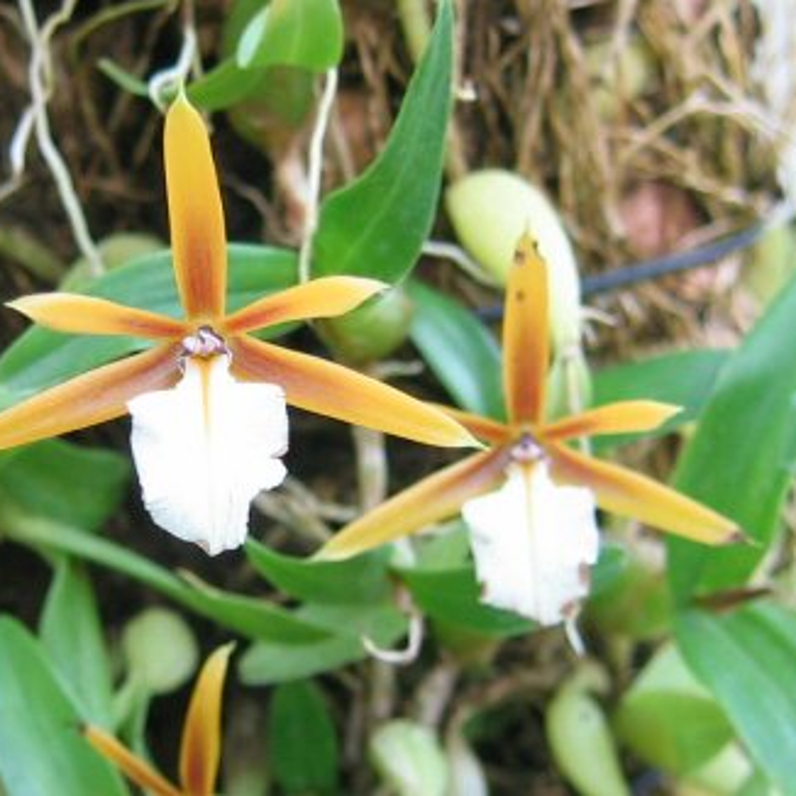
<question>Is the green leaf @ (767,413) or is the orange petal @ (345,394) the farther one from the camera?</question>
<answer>The green leaf</answer>
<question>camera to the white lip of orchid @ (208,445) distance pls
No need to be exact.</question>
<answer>7 inches</answer>
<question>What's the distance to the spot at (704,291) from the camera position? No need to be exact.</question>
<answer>10 inches</answer>
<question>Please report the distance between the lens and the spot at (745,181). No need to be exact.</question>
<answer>10 inches</answer>
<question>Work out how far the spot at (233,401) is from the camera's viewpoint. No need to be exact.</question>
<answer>7 inches</answer>
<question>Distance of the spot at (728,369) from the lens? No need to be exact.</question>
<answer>8 inches</answer>
